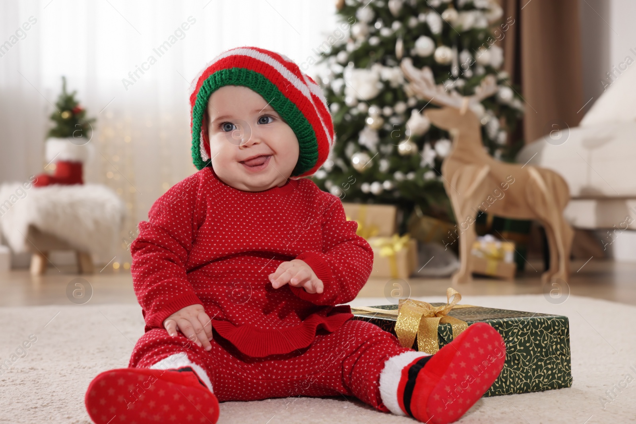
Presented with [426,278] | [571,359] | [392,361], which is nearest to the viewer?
[392,361]

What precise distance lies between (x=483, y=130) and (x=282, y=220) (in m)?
2.00

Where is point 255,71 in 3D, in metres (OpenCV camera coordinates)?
(-0.09, -0.21, 0.84)

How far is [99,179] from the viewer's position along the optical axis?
3.09m

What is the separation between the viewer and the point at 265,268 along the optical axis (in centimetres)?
82

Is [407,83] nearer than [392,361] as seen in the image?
No

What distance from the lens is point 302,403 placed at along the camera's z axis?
0.74m

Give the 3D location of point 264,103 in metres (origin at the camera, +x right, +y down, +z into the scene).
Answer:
(-0.08, -0.16, 0.84)

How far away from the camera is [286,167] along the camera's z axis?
0.87m

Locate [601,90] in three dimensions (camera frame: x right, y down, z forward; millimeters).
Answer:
(1796, -770, 3625)

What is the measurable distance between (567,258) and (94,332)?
1725 mm

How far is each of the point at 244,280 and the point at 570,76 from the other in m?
3.49

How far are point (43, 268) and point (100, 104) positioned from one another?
950 mm

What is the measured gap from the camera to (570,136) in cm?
240

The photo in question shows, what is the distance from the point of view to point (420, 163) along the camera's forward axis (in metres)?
2.48

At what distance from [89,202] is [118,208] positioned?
5.2 inches

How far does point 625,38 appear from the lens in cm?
335

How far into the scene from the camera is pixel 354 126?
2.61 meters

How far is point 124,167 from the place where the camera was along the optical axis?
313 cm

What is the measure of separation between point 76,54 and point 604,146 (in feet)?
8.51

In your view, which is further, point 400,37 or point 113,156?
point 113,156

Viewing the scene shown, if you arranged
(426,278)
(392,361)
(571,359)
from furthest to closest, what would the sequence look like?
(426,278) → (571,359) → (392,361)

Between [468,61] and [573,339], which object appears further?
[468,61]
